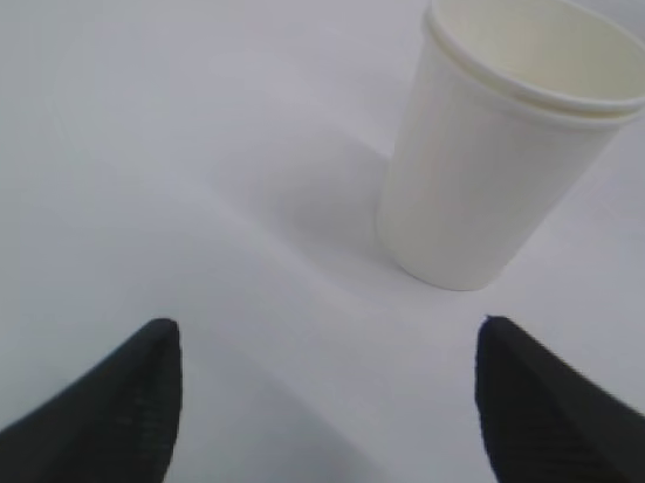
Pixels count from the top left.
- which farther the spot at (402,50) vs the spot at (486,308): the spot at (402,50)
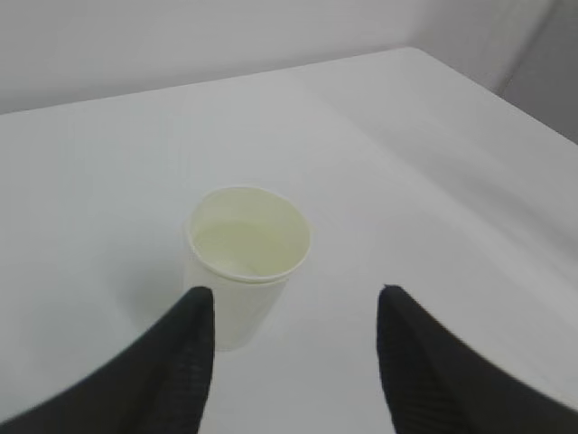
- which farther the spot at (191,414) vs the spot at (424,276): the spot at (424,276)
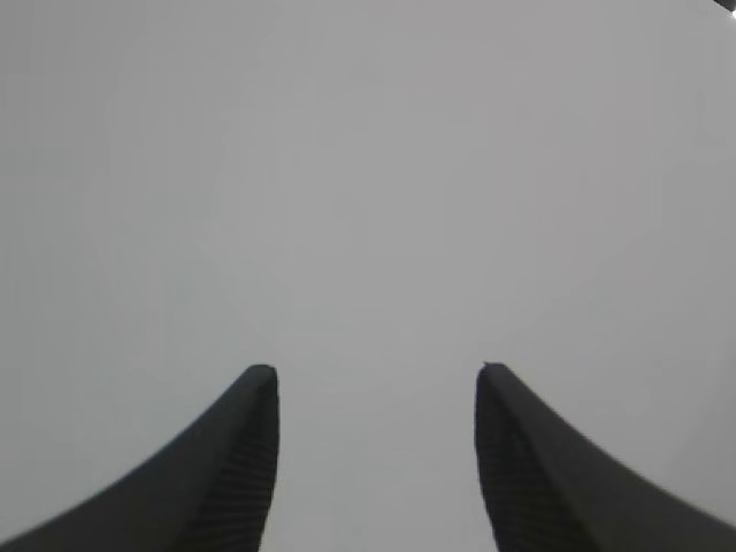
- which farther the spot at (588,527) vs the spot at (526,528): the spot at (526,528)
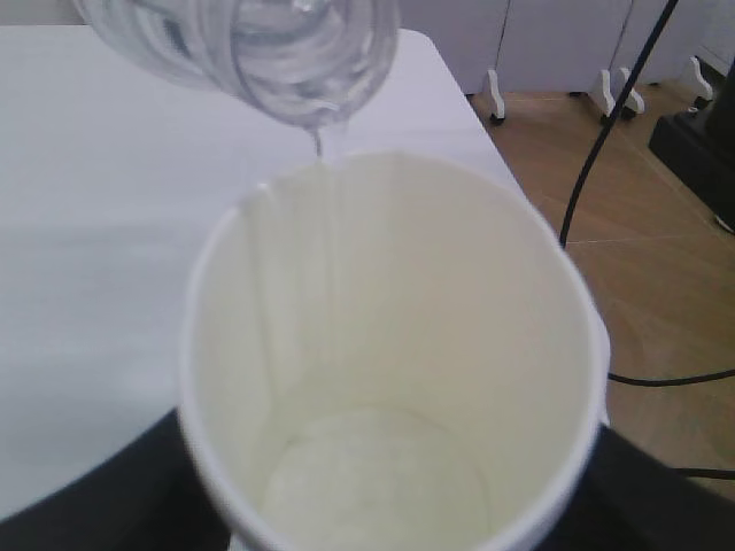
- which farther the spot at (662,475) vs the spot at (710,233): the spot at (710,233)
